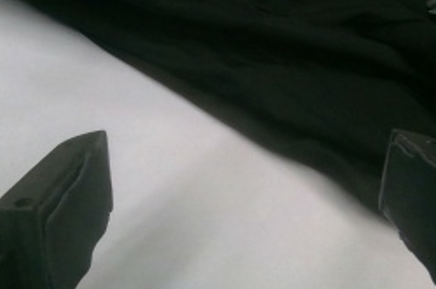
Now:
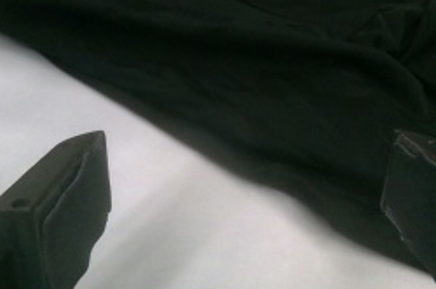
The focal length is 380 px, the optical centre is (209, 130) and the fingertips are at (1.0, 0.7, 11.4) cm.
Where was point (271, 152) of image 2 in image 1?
[301, 130]
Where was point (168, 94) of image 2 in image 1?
[203, 73]
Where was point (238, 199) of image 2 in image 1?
[267, 175]
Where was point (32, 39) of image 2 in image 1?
[71, 18]
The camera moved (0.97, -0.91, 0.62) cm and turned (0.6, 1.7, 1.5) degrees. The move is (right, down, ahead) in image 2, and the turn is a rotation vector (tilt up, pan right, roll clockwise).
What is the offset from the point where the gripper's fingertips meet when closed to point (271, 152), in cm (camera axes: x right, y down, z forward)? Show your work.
Match in image 1: (301, 130)
Lens distortion: small
Without the rotation = (301, 130) rotated by (-0.6, -1.7, -1.5) degrees = (289, 132)
Parallax in y = 132 - 152 = -20 px
Pixels from centre = 132 - 130 = 2 px
Depth = (focal length * move down - pixels from centre * move ahead) / parallax = (380 * (-0.91) - 2 * 0.62) / (-20) = (-345.8 - 1.24) / (-20) = -347.04 / (-20) = 17.4 cm
Right of the camera = (x - centre x) * depth / focal length = (271 - 209) * 17.4 / 380 = 2.8 cm
Down from the camera = (y - centre y) * depth / focal length = (152 - 130) * 17.4 / 380 = 1.0 cm
From the fingertips = (right, down, depth) - fingertips = (2.8, 1.0, 17.4) - (1.0, 0.7, 11.4) = (1.8, 0.3, 6.0) cm
If I closed now, would that point be between the fingertips? no
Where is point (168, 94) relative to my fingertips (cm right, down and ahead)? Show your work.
Match in image 1: (203, 73)
Lens distortion: small
Without the rotation = (203, 73) rotated by (-0.6, -1.7, -1.5) degrees = (190, 77)
Parallax in x = 190 - 168 = 22 px
Pixels from centre = 190 - 209 = -19 px
Depth = (focal length * move right - pixels from centre * move ahead) / parallax = (380 * 0.97 - (-19) * 0.62) / 22 = (368.6 - (-11.78)) / 22 = 380.38 / 22 = 17.3 cm
Right of the camera = (x - centre x) * depth / focal length = (168 - 209) * 17.3 / 380 = -1.9 cm
Down from the camera = (y - centre y) * depth / focal length = (94 - 130) * 17.3 / 380 = -1.6 cm
From the fingertips = (right, down, depth) - fingertips = (-1.9, -1.6, 17.3) - (1.0, 0.7, 11.4) = (-2.9, -2.3, 5.9) cm
If I closed now, would that point be between the fingertips? no
